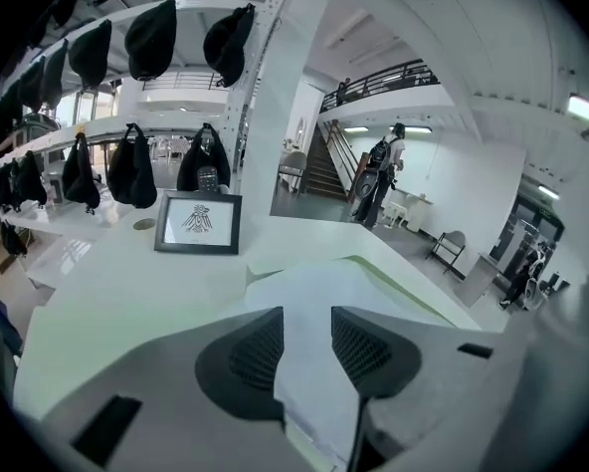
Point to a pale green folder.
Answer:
(390, 281)

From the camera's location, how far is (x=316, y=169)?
135.53 inches

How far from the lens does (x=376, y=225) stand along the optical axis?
233.3cm

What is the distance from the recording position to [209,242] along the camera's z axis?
248 millimetres

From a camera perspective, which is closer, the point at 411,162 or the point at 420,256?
the point at 420,256

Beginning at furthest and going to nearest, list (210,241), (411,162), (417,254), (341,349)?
(411,162) > (417,254) > (210,241) > (341,349)

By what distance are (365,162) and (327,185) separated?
1.009 metres

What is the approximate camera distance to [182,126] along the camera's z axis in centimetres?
31.8

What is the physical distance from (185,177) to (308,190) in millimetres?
2906

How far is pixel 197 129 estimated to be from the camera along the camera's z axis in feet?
1.110

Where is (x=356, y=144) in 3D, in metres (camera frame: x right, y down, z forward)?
(2.025, -3.046, 4.292)

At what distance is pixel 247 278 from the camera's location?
0.734 feet

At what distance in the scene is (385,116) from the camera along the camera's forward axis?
2.728 metres

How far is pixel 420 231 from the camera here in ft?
9.022

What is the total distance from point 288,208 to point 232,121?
1.745 m

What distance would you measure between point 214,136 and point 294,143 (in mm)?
2892

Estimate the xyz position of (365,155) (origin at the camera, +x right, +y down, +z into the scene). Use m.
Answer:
(1.556, -1.793, 2.888)

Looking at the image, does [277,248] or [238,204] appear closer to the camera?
[238,204]
